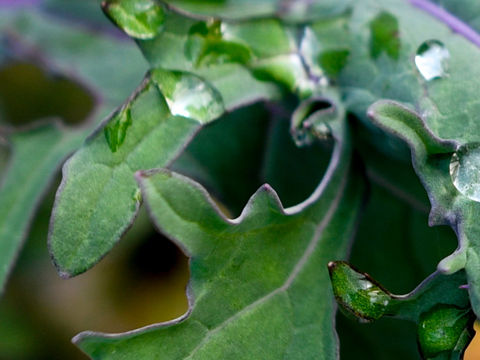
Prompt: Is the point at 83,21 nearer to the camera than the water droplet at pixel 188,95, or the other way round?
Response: The water droplet at pixel 188,95.

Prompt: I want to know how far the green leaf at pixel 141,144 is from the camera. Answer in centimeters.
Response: 8.5 centimeters.

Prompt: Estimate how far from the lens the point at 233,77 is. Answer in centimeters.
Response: 9.4 centimeters.

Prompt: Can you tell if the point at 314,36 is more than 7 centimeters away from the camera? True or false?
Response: True.

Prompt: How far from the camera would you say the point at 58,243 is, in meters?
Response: 0.081 meters.

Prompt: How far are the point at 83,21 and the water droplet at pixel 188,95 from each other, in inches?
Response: 2.1 inches.

